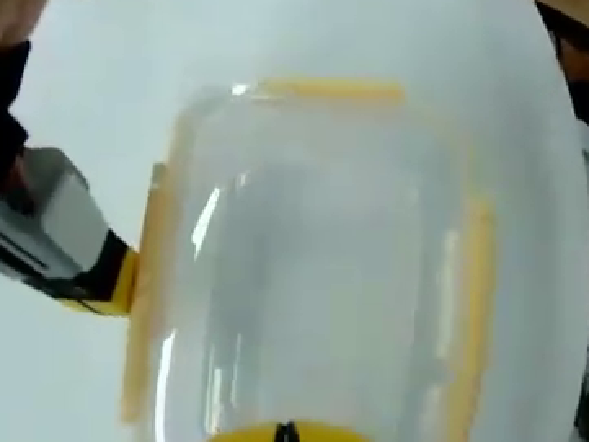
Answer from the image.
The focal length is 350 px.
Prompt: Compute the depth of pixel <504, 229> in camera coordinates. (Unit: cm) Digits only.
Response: 19.8

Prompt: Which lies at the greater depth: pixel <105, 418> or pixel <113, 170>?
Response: pixel <113, 170>

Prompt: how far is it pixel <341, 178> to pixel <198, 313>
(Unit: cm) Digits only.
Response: 12.3

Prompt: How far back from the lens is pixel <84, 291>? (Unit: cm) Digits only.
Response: 10.9

